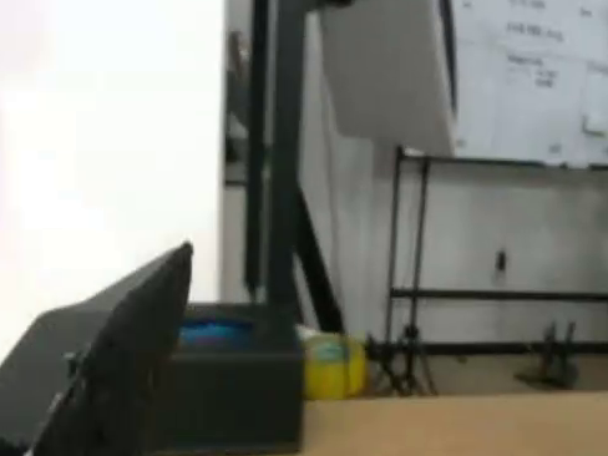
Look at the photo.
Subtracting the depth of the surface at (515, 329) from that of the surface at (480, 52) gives -0.44 m.
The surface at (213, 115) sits 0.70 m from the camera.
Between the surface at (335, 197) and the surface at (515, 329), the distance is 1.16 m.
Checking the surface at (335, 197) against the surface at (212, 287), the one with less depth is the surface at (212, 287).
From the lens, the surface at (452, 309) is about 3.14 m away.
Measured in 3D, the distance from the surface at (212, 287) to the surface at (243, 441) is 0.16 m.
